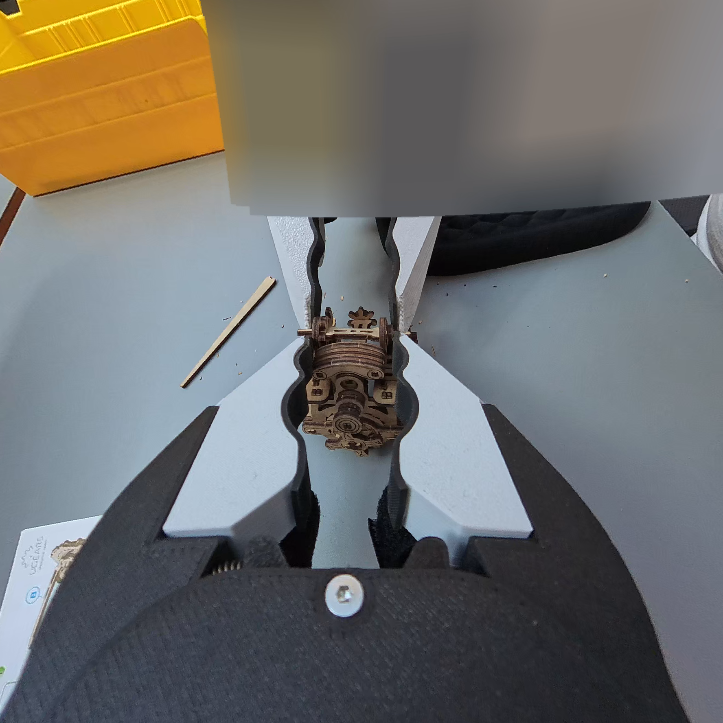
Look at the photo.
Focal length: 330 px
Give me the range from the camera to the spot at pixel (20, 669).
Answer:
6.3 inches
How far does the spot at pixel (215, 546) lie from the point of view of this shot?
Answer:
2.3 inches
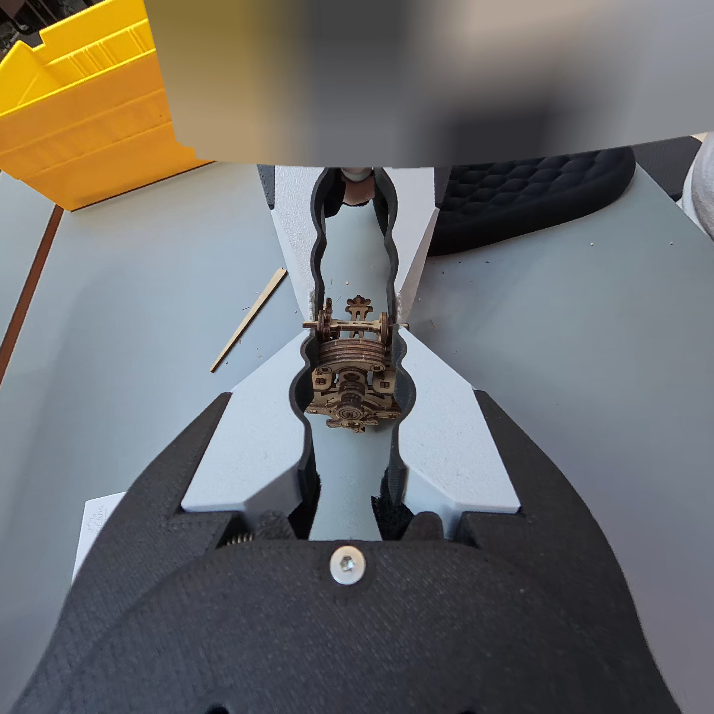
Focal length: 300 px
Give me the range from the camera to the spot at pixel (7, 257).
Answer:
15.0 inches
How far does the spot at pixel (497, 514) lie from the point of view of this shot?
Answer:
2.4 inches
